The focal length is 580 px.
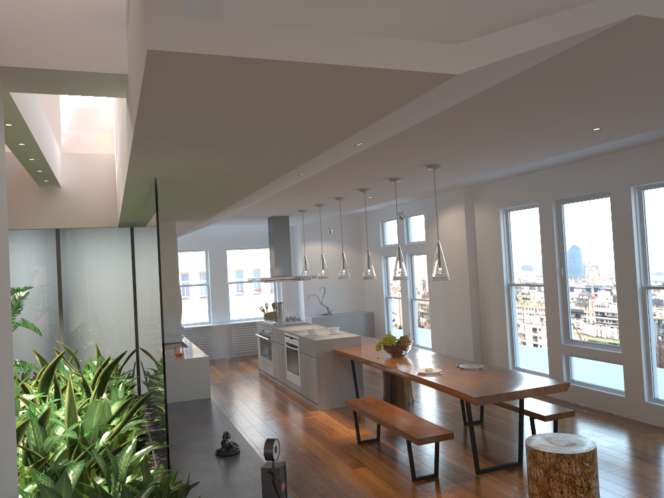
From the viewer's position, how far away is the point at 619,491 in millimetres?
4100

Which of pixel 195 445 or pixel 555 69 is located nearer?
pixel 555 69

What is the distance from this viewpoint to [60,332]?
6.25 meters

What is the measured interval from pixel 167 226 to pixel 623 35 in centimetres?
485

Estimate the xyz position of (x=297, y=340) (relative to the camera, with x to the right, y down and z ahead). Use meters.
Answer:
(-0.45, 1.19, 7.48)

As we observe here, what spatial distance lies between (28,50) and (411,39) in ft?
5.10

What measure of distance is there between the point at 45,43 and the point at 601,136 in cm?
352

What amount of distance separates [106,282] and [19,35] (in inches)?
178

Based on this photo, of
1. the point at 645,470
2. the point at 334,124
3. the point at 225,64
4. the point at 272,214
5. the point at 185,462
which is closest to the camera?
the point at 225,64

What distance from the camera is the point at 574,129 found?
12.4 feet

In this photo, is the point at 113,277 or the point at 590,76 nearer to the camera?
the point at 590,76

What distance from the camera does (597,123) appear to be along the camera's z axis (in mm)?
3642

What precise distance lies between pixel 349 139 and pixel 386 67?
99 centimetres

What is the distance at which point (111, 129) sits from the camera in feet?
21.8

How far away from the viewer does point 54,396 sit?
4.42 metres

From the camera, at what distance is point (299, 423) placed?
20.7 ft

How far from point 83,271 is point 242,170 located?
398 cm

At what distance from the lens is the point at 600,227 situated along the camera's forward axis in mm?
6175

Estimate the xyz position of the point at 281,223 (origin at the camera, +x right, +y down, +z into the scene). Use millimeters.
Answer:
(-791, -403, 9051)

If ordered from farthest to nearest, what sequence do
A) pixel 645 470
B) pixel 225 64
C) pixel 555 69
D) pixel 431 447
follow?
pixel 431 447 → pixel 645 470 → pixel 555 69 → pixel 225 64

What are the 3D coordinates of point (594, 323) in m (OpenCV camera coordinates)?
(2.88, 0.82, 6.30)

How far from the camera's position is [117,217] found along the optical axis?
6.43 meters

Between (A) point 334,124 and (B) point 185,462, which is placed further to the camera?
(B) point 185,462
